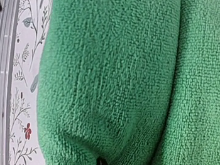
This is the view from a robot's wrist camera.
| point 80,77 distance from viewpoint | 7.9 cm |
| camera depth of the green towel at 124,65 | 8.3 cm |
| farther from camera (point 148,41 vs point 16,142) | Point 16,142 |
